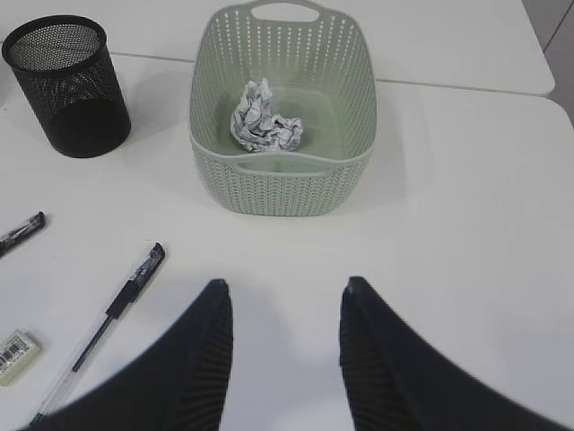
### Sharing only one half of the picture, left or right, which half would mostly leave out the pen holder at 56,56?
Right.

### If the pen holder at 56,56 were shoved to the left across the picture, would it head toward the edge or the middle?
The edge.

